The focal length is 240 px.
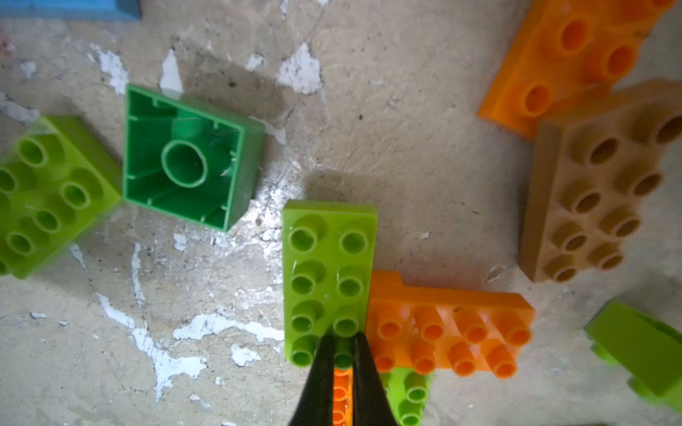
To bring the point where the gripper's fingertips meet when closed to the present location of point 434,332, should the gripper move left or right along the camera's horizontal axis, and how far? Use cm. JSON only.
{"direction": "right", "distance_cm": 3.5}

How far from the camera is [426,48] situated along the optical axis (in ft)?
0.26

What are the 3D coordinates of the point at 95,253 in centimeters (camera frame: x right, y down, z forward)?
(-10.7, 1.7, 10.5)

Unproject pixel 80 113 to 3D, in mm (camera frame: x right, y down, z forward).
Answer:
(-93, -33, 86)

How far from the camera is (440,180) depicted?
0.09 metres

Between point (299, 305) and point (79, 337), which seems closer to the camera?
point (299, 305)

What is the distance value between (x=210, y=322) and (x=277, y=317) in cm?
3.4

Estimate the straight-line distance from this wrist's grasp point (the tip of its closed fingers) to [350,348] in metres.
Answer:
0.005

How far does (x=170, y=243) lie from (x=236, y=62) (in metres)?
0.07

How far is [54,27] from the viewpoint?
0.252ft

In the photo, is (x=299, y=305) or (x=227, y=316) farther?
(x=227, y=316)

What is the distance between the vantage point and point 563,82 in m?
0.07

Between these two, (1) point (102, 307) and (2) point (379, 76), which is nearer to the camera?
(2) point (379, 76)

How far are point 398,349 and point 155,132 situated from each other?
111 millimetres

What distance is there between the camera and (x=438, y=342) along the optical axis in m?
0.09

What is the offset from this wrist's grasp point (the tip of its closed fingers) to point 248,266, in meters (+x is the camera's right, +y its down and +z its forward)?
(-0.041, -0.028, 0.012)

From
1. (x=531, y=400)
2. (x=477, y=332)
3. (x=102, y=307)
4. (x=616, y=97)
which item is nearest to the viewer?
(x=616, y=97)

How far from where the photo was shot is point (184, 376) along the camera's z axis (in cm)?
13.1

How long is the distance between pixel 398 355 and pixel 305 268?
0.170 feet

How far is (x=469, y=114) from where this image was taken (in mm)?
85

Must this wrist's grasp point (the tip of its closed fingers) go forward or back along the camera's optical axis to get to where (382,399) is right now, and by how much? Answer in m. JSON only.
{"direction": "back", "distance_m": 0.031}

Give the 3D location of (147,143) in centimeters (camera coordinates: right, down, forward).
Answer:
(-5.8, -1.9, 7.2)

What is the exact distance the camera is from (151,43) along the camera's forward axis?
0.08m

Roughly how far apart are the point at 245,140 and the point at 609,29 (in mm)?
105

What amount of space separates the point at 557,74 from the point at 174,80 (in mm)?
122

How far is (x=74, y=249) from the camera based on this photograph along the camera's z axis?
0.10 meters

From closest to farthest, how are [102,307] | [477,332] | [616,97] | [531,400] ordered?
[616,97], [477,332], [102,307], [531,400]
